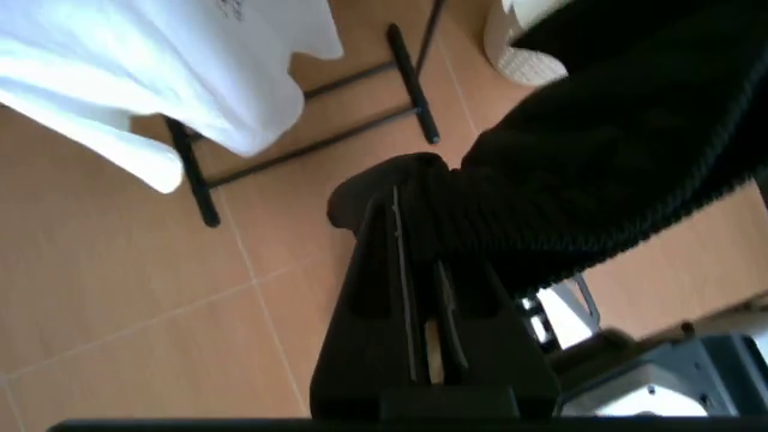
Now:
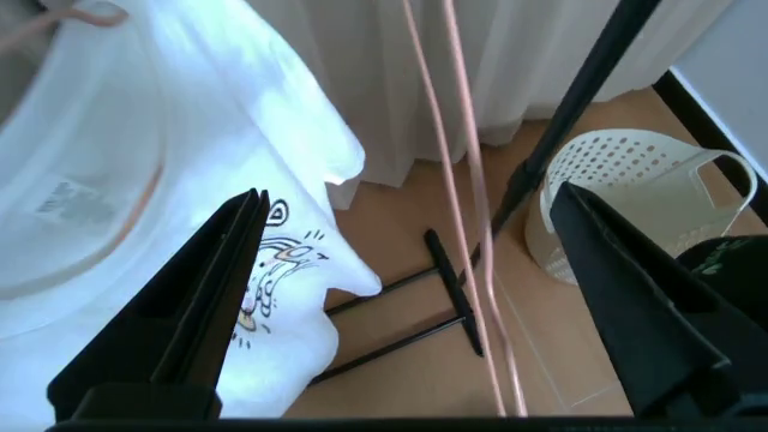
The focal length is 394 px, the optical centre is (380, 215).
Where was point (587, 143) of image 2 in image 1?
out of view
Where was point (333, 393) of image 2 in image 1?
[295, 170]
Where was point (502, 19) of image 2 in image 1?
out of view
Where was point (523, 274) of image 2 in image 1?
[478, 73]
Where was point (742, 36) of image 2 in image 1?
out of view
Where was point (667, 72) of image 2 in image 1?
out of view
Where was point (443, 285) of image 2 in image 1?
[402, 79]
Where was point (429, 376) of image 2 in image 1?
[383, 159]
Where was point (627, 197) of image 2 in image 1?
out of view
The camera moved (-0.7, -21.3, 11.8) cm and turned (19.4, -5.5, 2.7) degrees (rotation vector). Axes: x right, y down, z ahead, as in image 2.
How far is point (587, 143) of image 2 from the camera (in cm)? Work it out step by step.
Match in image 1: out of view, so can't triangulate
Depth by eye ≈ 101.8 cm
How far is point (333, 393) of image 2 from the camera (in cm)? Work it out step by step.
Match in image 1: (295, 170)
Lens distortion: small
Corrected for the turn = (295, 170) rotated by (-19.4, 5.5, -2.7) degrees = (334, 308)
Disparity in y = 308 - 393 = -85 px
Pixels from centre = 308 - 215 = 93 px
Depth = (focal length * move down - pixels from centre * move ahead) / disparity = (394 * (-21.3) - 93 * 11.8) / (-85) = (-8392.2 - 1097.4) / (-85) = -9489.6 / (-85) = 111.6 cm
